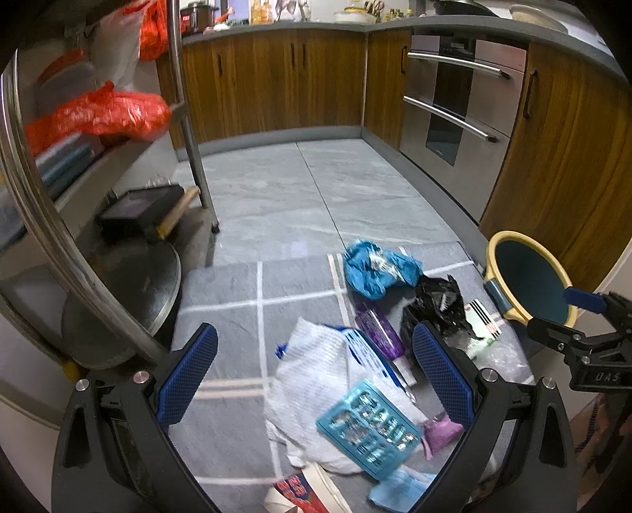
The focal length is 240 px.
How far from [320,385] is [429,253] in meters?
0.310

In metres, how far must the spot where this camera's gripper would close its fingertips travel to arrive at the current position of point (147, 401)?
0.094

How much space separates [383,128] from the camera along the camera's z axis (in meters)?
1.156

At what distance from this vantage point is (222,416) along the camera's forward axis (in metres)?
0.226

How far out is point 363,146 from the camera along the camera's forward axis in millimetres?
1384

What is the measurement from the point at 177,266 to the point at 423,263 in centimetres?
44.3

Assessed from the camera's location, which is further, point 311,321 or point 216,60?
point 216,60

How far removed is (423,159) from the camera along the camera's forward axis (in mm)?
898

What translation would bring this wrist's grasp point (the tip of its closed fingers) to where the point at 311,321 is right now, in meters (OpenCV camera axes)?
(-0.002, 0.050, 0.193)

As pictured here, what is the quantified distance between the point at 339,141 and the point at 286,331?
4.703ft

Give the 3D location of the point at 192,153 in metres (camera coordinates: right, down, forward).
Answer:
(-0.347, -0.304, 0.592)

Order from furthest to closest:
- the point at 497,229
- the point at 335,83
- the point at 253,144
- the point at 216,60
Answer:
the point at 253,144
the point at 335,83
the point at 216,60
the point at 497,229

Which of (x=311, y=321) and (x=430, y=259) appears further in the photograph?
(x=430, y=259)

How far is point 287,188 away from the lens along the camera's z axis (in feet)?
3.326

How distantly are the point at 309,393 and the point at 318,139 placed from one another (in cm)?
151.7

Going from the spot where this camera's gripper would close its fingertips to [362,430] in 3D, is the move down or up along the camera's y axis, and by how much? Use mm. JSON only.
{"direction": "down", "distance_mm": 126}

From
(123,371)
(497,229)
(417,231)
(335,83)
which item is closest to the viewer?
(123,371)

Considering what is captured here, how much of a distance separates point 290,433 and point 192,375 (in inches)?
7.14

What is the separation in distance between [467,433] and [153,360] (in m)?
0.373

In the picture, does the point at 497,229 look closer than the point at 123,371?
No

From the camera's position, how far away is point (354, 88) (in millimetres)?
1203

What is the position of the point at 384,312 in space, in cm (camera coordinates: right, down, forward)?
(10.2, 7.7, 33.0)

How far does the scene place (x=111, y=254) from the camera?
0.415 meters

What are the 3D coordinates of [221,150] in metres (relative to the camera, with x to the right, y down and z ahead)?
(-0.573, -0.678, 1.343)

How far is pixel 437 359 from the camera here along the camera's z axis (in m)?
0.082

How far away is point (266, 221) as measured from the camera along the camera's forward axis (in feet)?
2.792

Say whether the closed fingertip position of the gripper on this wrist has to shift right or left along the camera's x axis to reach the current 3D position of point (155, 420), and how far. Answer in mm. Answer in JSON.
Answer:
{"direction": "left", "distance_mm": 43}
